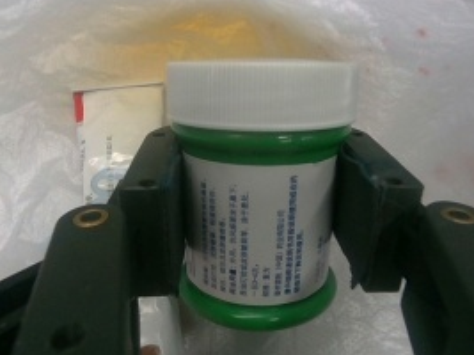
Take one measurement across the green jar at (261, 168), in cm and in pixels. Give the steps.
Physical span: about 5.8 cm
Opposite edges: (261, 61), (261, 329)
Span in pixels = 329 - 61 = 268 px
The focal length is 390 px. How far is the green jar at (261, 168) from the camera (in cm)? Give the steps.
Distance from the camera = focal length * physical span / span in pixels = 390 * 5.8 / 268 = 8.4 cm
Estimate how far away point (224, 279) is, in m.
0.090
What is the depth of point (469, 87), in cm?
16.4
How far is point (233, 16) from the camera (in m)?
0.176
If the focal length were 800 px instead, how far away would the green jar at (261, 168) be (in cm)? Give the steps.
Distance from the camera = focal length * physical span / span in pixels = 800 * 5.8 / 268 = 17.3 cm
